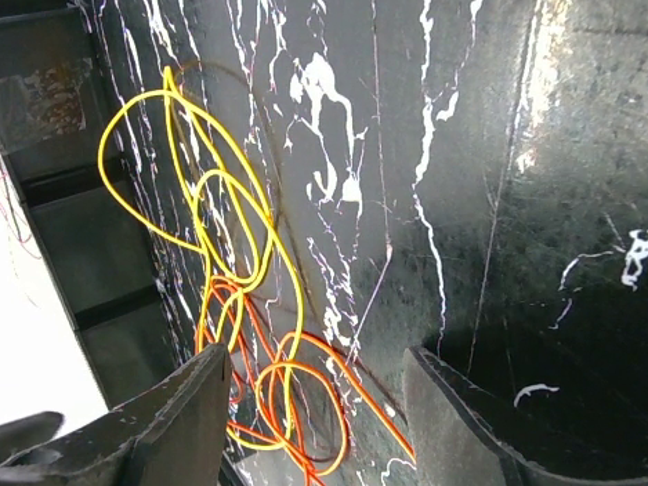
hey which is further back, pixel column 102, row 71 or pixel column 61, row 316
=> pixel column 61, row 316
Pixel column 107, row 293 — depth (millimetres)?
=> 449 mm
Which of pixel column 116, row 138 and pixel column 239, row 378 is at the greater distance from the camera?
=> pixel column 116, row 138
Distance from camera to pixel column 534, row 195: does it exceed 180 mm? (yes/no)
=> no
